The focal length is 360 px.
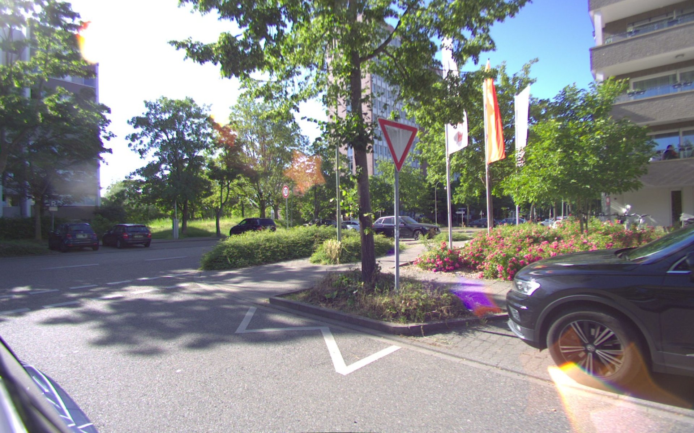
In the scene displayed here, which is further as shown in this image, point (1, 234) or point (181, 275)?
point (1, 234)

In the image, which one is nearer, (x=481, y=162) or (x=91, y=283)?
(x=91, y=283)

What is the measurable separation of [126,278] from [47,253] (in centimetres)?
1223

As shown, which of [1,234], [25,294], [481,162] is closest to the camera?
[25,294]

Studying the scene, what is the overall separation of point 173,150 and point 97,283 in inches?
932

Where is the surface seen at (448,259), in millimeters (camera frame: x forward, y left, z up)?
(8822, -2617, -1043)

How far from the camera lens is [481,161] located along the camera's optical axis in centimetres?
1790

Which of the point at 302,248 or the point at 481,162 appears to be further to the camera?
the point at 481,162

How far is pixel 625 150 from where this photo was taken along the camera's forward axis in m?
9.21

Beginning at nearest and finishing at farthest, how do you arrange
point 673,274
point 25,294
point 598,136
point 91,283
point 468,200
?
1. point 673,274
2. point 25,294
3. point 91,283
4. point 598,136
5. point 468,200

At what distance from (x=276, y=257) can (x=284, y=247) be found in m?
0.60

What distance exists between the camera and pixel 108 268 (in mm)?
11845

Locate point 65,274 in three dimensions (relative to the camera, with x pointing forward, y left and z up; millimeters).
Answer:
(10435, 8000, -1672)

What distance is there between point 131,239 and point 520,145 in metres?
20.8

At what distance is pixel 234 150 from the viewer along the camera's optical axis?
31.8 m

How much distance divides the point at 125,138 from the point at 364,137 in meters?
34.7

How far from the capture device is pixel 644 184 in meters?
9.47

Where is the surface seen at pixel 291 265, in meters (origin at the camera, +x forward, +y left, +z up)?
(10.93, 1.50, -1.49)

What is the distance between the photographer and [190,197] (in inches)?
1150

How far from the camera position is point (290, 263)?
11.2 m

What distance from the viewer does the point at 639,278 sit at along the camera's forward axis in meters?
2.94

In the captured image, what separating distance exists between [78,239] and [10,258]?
2.90m

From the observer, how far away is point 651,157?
385 inches
